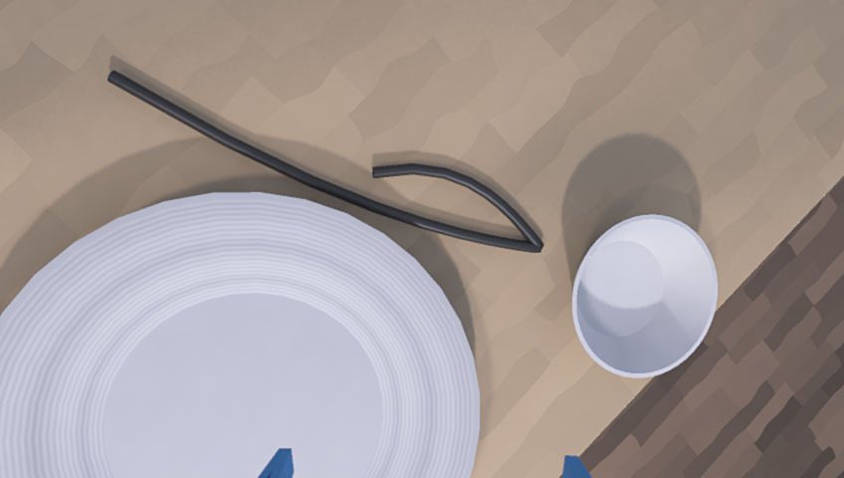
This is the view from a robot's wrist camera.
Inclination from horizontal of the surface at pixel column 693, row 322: 60 degrees
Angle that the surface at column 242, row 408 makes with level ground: 0 degrees
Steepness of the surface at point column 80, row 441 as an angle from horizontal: 20 degrees
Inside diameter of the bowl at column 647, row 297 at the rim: 7.9 centimeters
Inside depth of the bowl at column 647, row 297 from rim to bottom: 2.2 centimeters
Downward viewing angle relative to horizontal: 76 degrees
